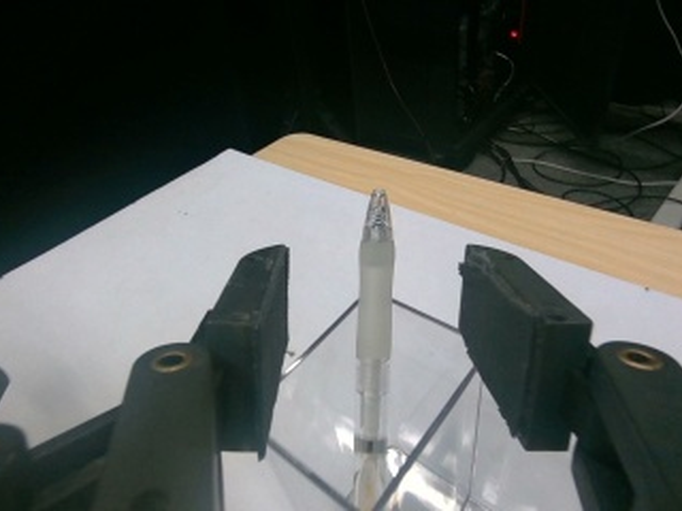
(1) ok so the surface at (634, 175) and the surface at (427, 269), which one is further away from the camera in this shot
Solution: The surface at (634, 175)
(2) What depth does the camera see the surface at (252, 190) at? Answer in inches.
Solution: 16.6 inches
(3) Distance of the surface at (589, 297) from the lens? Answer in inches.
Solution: 10.9 inches
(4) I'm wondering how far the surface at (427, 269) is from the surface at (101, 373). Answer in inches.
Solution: 8.5 inches
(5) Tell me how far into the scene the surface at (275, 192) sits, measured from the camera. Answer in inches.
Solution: 16.4 inches
